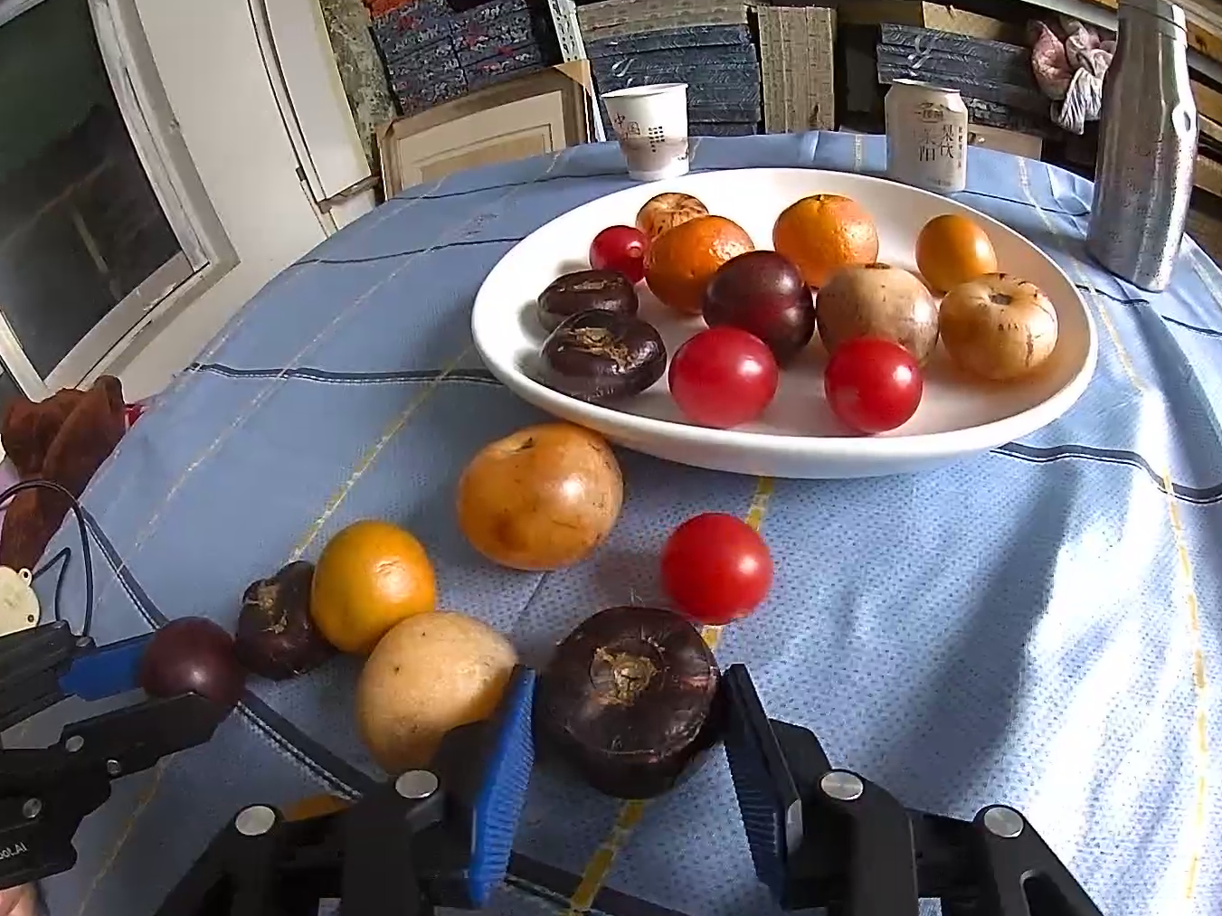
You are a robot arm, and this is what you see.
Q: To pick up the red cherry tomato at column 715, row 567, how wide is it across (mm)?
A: 27 mm
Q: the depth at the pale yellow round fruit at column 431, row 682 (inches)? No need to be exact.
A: 4 in
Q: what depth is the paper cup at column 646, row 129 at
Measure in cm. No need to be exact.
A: 36 cm
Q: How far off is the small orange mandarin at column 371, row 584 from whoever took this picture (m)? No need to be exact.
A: 0.13 m
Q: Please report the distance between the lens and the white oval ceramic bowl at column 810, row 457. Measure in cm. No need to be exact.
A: 12 cm
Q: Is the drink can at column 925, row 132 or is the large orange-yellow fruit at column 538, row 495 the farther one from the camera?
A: The drink can
